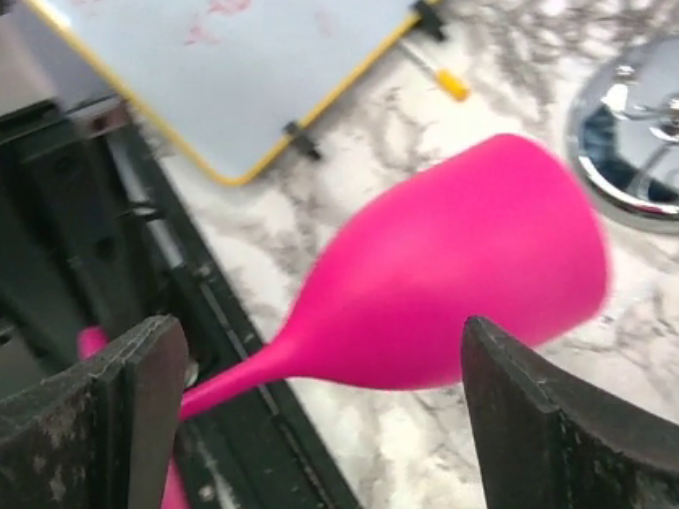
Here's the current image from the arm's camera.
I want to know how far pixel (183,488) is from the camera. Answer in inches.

Along the camera's viewing axis, pixel (183,488) is 20.0 inches out.

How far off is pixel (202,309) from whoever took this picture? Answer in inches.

The distance between the lens and pixel (202,309) is 22.3 inches.

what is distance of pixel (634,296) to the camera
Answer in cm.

Looking through the camera, pixel (634,296) is about 41.2 centimeters away.

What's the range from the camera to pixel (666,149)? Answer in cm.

The estimated depth of pixel (666,149) from the camera is 41.4 centimeters.

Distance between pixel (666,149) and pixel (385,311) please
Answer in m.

In the real scene, pixel (666,149) and pixel (385,311) are separated by 0.307 meters, point to point.

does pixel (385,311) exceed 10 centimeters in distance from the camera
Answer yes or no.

yes

